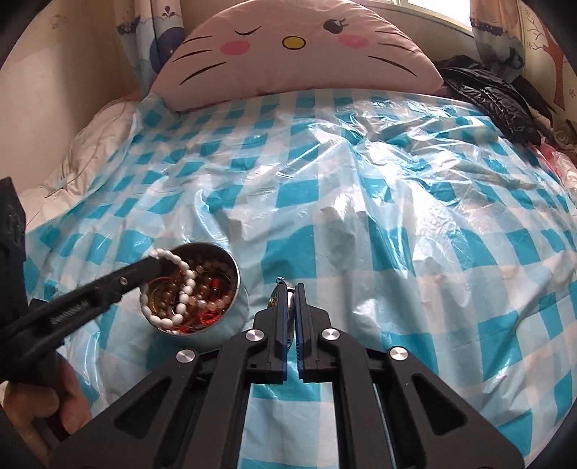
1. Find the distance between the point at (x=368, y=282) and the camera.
17.2 cm
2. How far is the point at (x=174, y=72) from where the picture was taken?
55.2 cm
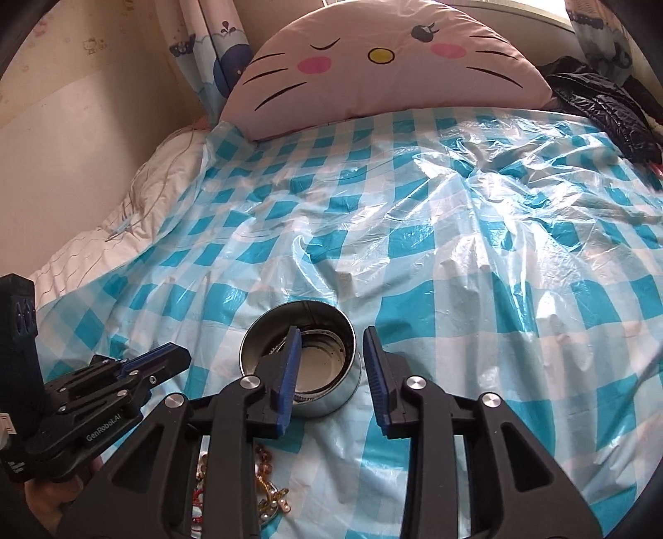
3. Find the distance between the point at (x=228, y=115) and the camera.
67.5 cm
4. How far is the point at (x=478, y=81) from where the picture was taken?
45.9 cm
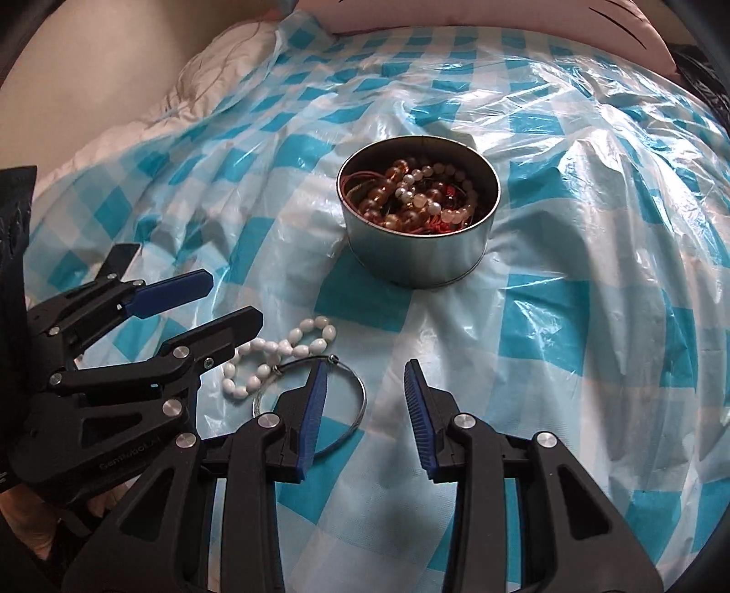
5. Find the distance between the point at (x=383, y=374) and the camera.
14.1 cm
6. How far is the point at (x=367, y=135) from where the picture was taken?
23.9 cm
